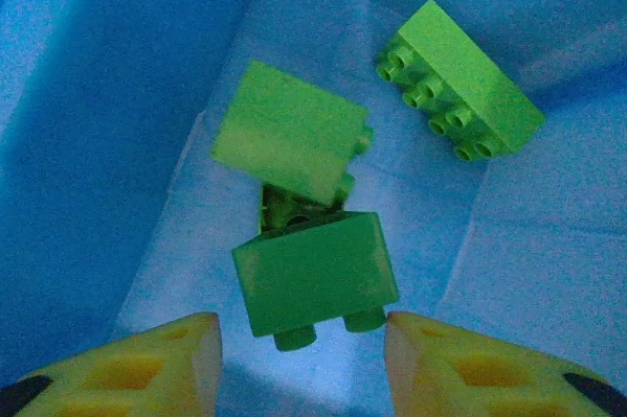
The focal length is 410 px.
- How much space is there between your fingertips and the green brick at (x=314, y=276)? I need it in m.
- 0.015 m
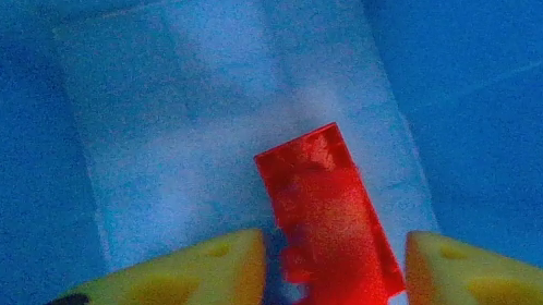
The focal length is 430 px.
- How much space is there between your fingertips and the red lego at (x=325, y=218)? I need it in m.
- 0.011 m
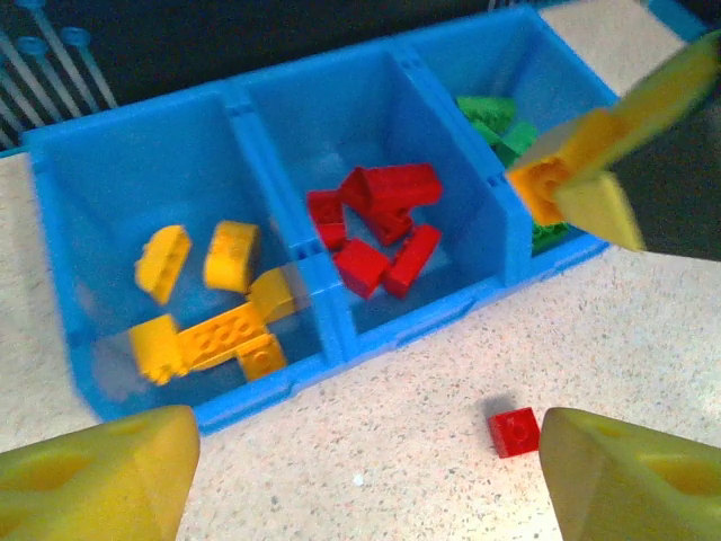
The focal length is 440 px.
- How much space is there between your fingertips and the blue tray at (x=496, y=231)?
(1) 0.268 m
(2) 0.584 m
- 1
